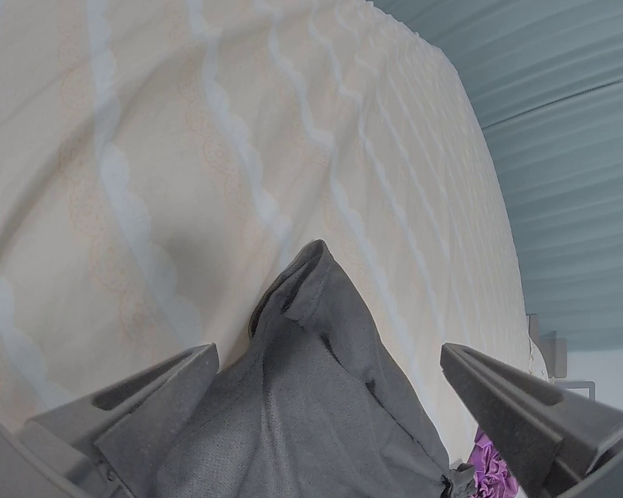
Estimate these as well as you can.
Question: Can you tell how far the spot at (237, 206) is from the camera? [meters] Leave out the unit.
Answer: 0.139

Question: So how far away from us is the spot at (133, 330) in this picture? [meters] Leave out the unit.
Answer: 0.098

Question: What's the camera's distance to the spot at (178, 337)? [meters] Leave out the unit.
Answer: 0.110

Question: Need depth of the spot at (537, 236) from the camera. [meters] Leave out the unit.
Answer: 1.066

